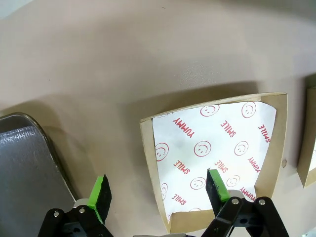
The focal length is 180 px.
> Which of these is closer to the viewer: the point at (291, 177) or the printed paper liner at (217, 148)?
The printed paper liner at (217, 148).
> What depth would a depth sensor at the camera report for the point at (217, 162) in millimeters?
That's 178 mm.
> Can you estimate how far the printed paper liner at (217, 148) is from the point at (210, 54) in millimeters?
About 92 mm apart.
